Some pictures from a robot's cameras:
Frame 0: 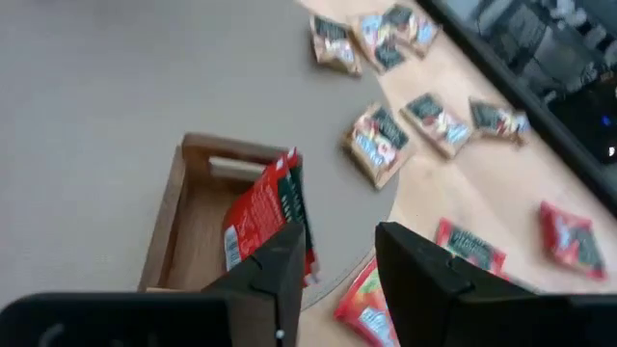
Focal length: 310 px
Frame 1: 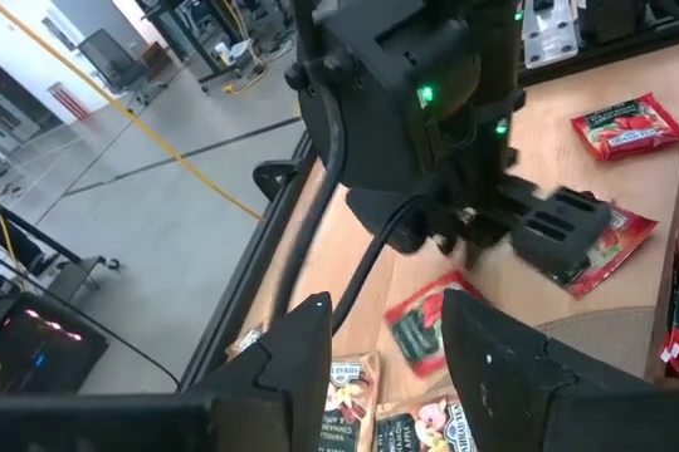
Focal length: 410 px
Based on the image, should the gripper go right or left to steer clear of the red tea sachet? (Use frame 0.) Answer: left
